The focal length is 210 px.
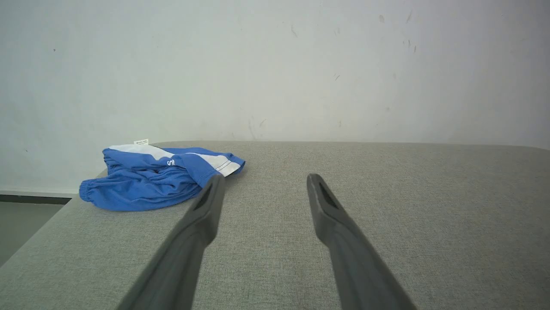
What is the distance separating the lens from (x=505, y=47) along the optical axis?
19.37 inches

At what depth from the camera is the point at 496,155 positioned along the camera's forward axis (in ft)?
1.41

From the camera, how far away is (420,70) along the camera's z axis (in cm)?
53.4

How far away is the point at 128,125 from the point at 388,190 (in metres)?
0.73

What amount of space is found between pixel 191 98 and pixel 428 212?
0.60 meters

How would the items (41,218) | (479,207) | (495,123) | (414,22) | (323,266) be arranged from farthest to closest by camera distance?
(41,218) → (495,123) → (414,22) → (479,207) → (323,266)

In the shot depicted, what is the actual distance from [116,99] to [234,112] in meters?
0.35

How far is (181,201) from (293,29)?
1.472ft

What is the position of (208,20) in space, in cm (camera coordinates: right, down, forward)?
(-15.7, -30.8, 50.6)

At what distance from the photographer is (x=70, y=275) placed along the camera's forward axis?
0.748 feet

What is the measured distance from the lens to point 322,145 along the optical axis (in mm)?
468

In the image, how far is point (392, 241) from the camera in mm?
243

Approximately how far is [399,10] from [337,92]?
223mm

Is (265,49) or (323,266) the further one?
(265,49)

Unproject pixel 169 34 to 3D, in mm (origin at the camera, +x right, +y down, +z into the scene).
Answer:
(-259, -286, 526)

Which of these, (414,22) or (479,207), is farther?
(414,22)

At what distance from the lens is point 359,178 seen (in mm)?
346

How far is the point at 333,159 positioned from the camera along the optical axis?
0.41m

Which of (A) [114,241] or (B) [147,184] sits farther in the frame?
(B) [147,184]

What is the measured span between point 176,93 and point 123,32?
190mm

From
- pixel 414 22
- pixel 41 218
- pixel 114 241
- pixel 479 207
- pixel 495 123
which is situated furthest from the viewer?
pixel 41 218

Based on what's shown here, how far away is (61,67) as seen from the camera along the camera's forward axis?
0.58m

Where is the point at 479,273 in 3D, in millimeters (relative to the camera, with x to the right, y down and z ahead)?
(216, 130, 210)
